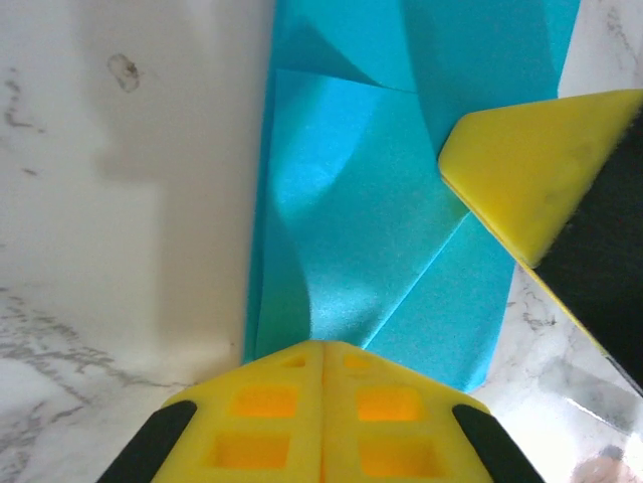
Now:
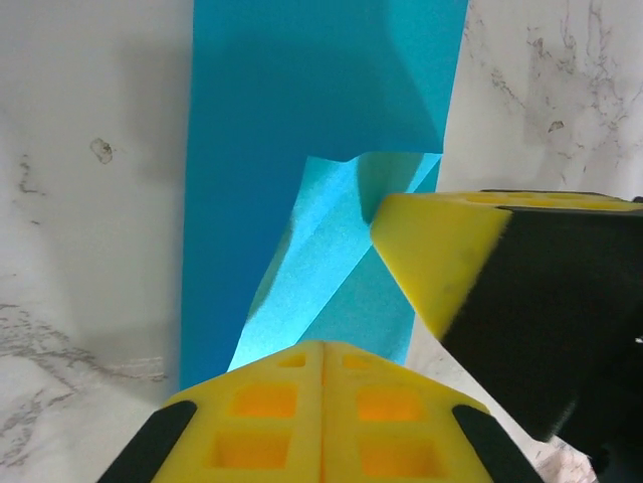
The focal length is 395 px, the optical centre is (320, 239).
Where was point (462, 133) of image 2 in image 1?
[566, 89]
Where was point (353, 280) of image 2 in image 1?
[429, 268]
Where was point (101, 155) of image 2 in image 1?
[124, 79]
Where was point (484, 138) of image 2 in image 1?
hidden
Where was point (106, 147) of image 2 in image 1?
[131, 68]
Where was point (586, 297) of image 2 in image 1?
out of view
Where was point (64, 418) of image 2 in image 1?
[72, 437]
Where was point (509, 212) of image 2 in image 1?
moved
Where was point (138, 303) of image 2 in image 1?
[169, 290]
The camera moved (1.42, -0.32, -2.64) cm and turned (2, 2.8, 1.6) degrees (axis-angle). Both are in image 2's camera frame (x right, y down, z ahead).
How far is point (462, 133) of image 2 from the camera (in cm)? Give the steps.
In image 1: (566, 89)
Lens distortion: small
Corrected for the turn = (566, 89) rotated by (-2, -2.8, -1.6) degrees = (533, 102)
Parallax in x = 533 - 462 = 71 px
Pixels from centre = 533 - 320 = 213 px
Depth = (focal length * move right - pixels from centre * move ahead) / parallax = (395 * 1.42 - 213 * (-2.64)) / 71 = (560.9 - (-562.32)) / 71 = 1123.22 / 71 = 15.8 cm
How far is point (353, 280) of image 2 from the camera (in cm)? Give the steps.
In image 1: (429, 268)
Lens distortion: small
Corrected for the turn = (429, 268) rotated by (-2, -2.8, -1.6) degrees = (410, 279)
Parallax in x = 410 - 353 = 57 px
Pixels from centre = 410 - 320 = 90 px
Depth = (focal length * move right - pixels from centre * move ahead) / parallax = (395 * 1.42 - 90 * (-2.64)) / 57 = (560.9 - (-237.6)) / 57 = 798.5 / 57 = 14.0 cm
